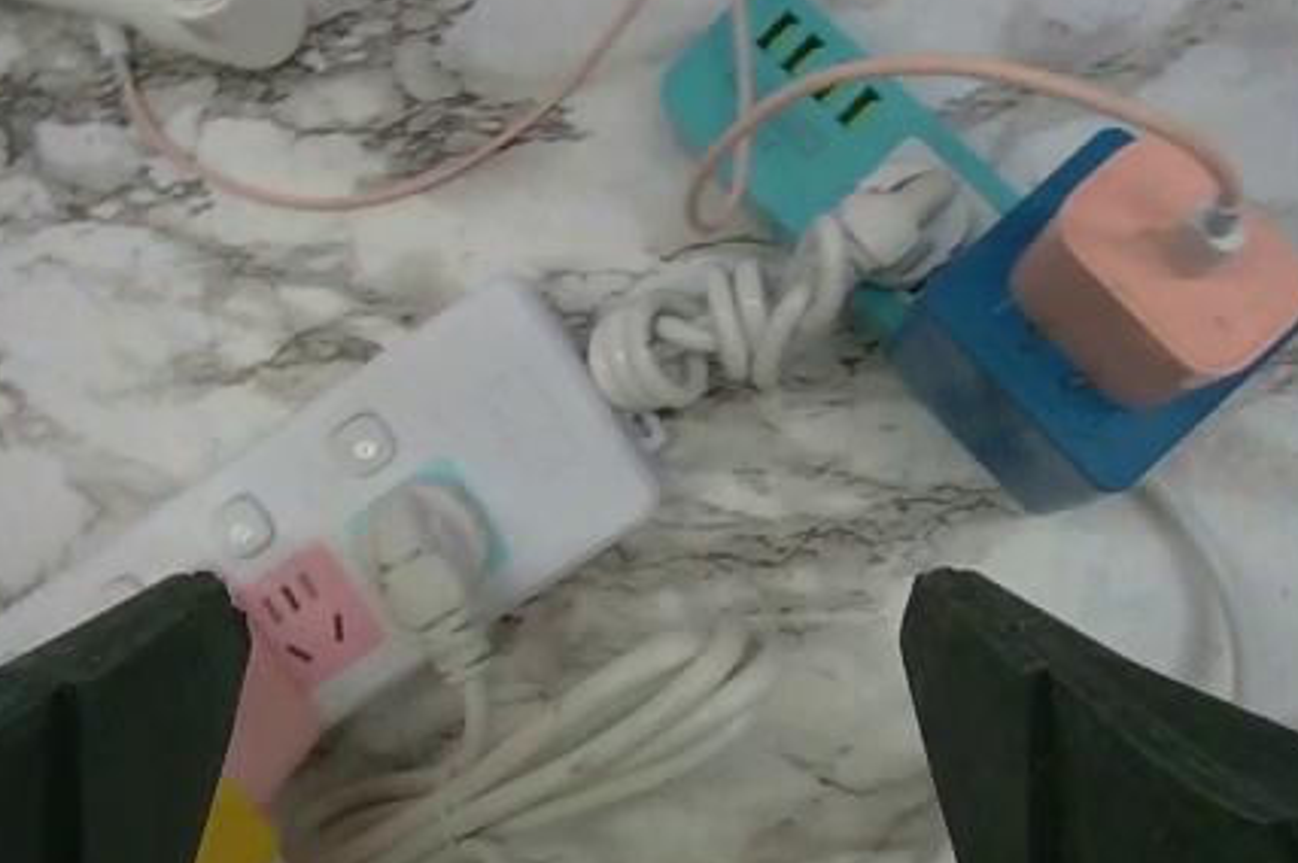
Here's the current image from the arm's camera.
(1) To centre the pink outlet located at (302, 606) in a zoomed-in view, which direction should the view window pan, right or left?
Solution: Left
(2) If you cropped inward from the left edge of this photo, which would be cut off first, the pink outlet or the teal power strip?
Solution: The pink outlet
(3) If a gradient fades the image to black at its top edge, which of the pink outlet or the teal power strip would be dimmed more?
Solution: The teal power strip
